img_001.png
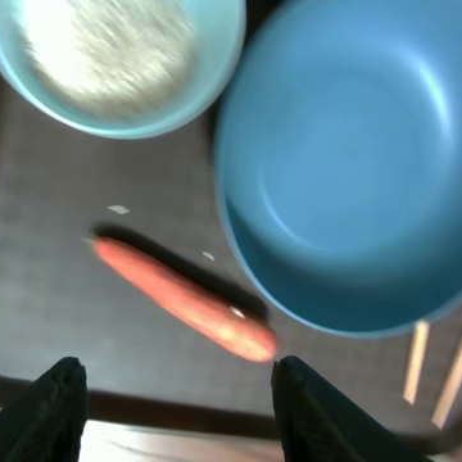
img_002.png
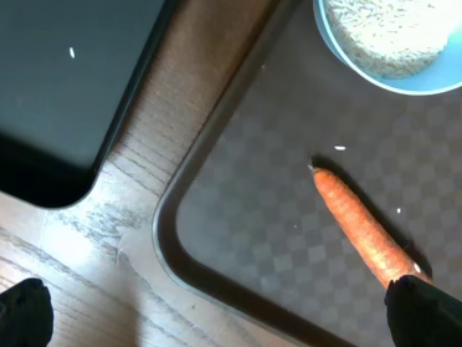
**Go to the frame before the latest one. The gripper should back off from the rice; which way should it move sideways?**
right

